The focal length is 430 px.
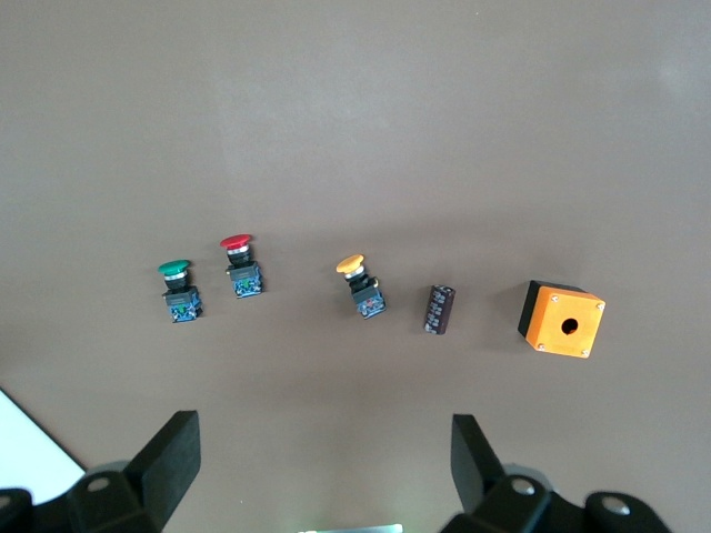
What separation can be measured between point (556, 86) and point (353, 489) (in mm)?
640

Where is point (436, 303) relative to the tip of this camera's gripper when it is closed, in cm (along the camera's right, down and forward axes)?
(11.4, -1.3, 40.7)

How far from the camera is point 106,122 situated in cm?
53.4

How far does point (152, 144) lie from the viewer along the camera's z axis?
54.1 cm

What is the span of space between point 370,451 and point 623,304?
0.423 metres

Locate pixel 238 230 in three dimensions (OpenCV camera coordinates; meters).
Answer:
(-0.159, -0.050, 0.568)

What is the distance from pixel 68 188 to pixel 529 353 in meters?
0.665

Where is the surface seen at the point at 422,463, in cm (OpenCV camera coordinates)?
(9.9, 30.1, 65.9)

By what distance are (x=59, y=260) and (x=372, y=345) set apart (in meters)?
0.444

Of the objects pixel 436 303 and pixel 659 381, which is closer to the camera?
pixel 436 303

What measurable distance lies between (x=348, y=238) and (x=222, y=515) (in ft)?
1.619

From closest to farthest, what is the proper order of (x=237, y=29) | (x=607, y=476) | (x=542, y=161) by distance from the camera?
(x=237, y=29)
(x=542, y=161)
(x=607, y=476)

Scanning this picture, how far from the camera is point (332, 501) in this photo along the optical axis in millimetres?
675

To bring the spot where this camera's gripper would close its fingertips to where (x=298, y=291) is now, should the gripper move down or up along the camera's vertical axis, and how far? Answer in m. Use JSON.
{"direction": "up", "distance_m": 0.028}

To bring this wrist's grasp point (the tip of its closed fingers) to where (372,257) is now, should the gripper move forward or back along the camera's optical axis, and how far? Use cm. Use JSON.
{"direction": "forward", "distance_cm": 41.4}

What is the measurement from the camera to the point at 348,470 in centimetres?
66.1

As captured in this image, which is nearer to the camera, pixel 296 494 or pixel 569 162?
pixel 569 162

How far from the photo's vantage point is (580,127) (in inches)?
21.14

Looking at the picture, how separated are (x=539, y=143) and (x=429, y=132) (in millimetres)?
141

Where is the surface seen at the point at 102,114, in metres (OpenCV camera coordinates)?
(-0.319, -0.192, 0.532)

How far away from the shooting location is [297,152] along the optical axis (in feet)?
1.785

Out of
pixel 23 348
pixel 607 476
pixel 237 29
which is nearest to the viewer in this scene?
pixel 237 29

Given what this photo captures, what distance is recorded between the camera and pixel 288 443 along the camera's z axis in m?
0.649

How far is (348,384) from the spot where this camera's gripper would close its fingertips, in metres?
0.474

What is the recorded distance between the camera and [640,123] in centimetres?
53.6

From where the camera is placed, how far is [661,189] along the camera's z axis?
0.556m

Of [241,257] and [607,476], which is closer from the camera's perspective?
[241,257]
